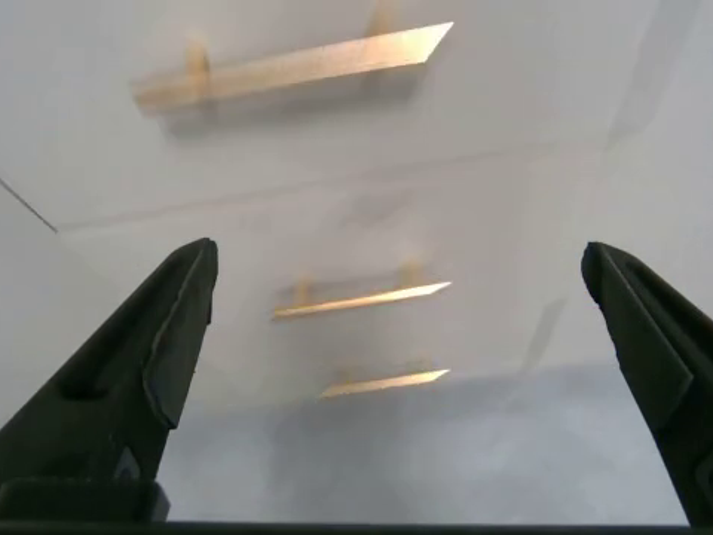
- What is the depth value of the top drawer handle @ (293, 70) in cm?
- 27.3 cm
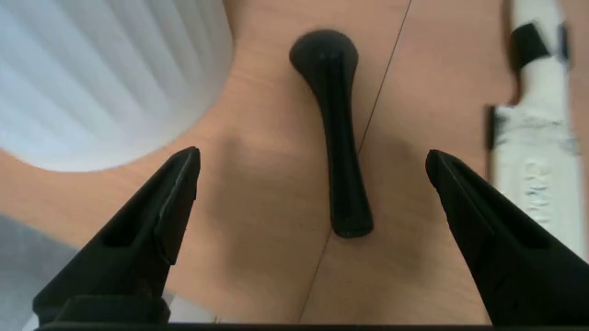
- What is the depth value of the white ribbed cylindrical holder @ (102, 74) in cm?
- 13.6 cm
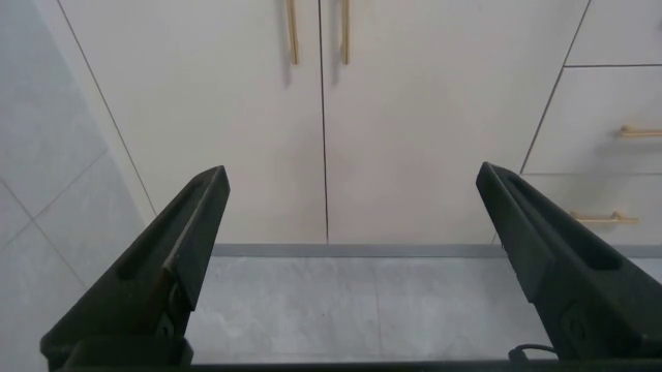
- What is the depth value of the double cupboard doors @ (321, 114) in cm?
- 63.4 cm
